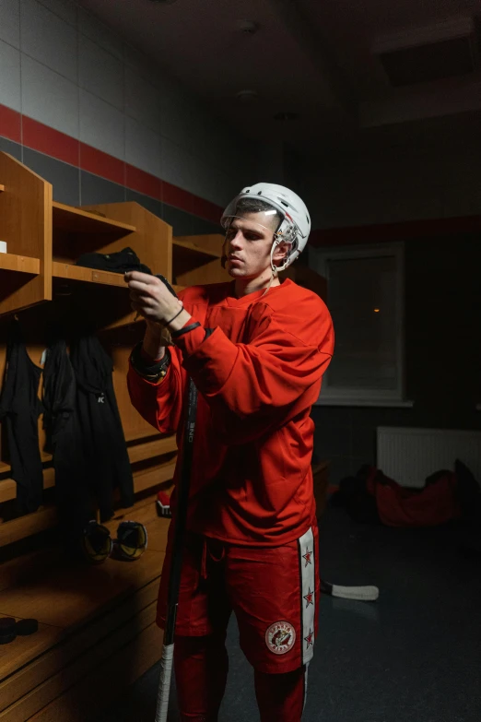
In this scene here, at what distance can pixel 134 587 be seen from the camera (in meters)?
2.15

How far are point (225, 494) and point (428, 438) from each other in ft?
11.8

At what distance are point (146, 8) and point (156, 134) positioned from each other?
27.6 inches

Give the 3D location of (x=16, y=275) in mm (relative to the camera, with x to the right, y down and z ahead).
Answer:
(-758, -289, 2018)

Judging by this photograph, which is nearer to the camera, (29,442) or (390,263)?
(29,442)

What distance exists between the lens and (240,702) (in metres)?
2.03

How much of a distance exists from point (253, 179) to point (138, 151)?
1.57 m

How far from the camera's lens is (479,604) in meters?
2.82

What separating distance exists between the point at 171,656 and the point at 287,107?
346 centimetres

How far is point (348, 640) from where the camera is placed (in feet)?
8.17

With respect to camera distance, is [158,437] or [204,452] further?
[158,437]

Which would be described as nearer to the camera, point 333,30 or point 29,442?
point 29,442

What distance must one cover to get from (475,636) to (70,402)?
1.94 metres

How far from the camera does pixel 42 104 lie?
2.52m

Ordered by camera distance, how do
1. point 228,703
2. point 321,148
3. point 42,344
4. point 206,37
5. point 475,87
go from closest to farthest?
1. point 228,703
2. point 42,344
3. point 206,37
4. point 475,87
5. point 321,148

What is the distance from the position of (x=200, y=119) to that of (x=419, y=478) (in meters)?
3.10

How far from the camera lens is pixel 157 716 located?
4.50 ft

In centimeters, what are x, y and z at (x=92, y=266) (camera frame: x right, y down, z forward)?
(-58, -37, 234)

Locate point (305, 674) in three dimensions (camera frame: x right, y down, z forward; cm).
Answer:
(16, 76, 145)

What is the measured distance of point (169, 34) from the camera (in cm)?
297

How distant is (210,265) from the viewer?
3.33 metres

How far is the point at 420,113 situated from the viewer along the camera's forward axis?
404 centimetres

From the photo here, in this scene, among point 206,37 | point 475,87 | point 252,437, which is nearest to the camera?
point 252,437
